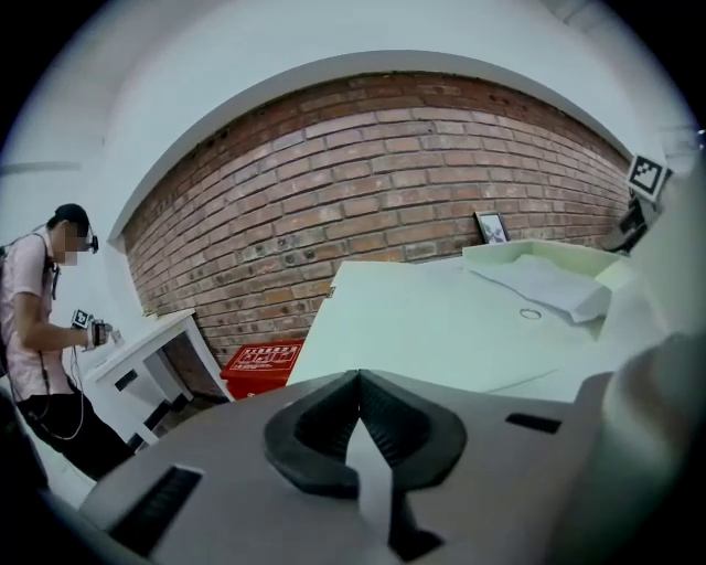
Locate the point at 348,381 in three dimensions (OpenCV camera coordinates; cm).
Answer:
(-0.5, 5.9, 9.3)

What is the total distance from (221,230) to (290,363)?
1.860 feet

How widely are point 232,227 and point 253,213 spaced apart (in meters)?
0.110

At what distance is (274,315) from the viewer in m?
0.611

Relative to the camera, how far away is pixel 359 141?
42.9 cm

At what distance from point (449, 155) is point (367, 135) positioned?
272mm

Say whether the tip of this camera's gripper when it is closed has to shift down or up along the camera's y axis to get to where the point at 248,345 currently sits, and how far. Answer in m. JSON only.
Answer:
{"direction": "down", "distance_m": 0.213}

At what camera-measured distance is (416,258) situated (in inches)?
20.66

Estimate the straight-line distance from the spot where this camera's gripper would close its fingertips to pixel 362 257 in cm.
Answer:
44.8

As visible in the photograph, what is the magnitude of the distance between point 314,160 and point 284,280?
42.1 cm

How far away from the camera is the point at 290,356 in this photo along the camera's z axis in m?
0.533

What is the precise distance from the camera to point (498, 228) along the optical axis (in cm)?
44.4

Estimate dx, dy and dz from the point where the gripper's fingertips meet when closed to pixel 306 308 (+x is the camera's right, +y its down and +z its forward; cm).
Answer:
(-19.3, 3.4, 48.5)

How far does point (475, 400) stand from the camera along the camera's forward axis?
5.5 cm

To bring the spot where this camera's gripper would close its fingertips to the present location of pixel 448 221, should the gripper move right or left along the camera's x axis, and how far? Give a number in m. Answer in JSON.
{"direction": "right", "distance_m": 0.292}

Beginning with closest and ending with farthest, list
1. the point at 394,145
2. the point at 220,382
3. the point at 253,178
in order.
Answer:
the point at 394,145 < the point at 253,178 < the point at 220,382

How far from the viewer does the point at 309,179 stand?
471 millimetres

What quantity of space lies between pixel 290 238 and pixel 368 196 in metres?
0.289

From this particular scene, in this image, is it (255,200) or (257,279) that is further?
(257,279)

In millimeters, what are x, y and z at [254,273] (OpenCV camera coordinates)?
(-383, -44, 567)

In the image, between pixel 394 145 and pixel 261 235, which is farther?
pixel 261 235

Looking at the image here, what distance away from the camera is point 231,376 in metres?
0.460

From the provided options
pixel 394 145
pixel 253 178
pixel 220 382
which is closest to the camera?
pixel 394 145

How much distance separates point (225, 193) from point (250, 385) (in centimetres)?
70.3

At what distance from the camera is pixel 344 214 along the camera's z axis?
0.498 metres

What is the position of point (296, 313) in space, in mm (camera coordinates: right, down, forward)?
(-227, 110, 604)
